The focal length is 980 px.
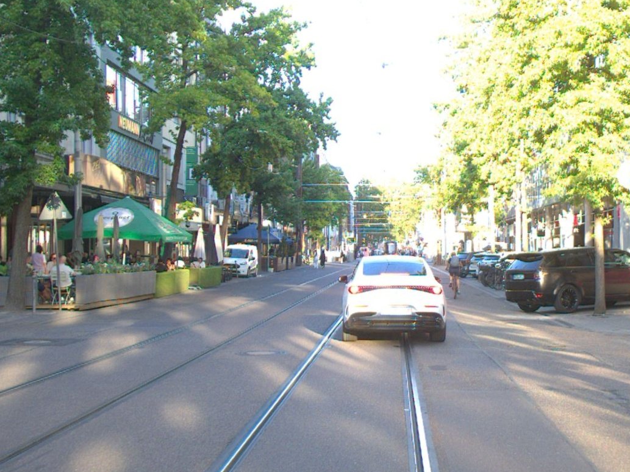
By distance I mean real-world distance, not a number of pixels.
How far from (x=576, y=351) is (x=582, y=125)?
10962 mm

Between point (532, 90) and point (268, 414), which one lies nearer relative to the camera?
point (268, 414)

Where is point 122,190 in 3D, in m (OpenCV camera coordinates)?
(-8.04, -1.83, 42.46)

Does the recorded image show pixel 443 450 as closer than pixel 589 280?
Yes

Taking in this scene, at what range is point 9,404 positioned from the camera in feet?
34.8

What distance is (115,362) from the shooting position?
14.5 meters

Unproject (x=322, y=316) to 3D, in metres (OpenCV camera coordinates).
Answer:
(0.20, 1.88, 24.12)

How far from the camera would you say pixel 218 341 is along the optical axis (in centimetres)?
1771

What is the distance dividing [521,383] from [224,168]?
4342 centimetres

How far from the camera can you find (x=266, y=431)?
28.1ft

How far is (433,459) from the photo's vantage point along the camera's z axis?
732cm

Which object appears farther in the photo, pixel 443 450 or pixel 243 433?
pixel 243 433

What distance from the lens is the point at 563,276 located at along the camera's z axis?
87.0ft

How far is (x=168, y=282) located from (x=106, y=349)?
20237 millimetres

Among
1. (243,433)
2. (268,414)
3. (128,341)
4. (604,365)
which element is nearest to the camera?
(243,433)

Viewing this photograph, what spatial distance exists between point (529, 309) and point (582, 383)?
16841 millimetres

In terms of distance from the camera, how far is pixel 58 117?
83.7 ft

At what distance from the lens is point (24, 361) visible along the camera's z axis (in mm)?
14661

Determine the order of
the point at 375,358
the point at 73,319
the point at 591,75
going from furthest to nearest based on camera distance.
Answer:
the point at 591,75 > the point at 73,319 > the point at 375,358

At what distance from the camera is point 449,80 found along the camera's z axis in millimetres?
55332

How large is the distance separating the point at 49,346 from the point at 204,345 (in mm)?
2553

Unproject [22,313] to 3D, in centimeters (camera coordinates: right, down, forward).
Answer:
(-729, 186, 2548)

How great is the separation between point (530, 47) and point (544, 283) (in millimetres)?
6371
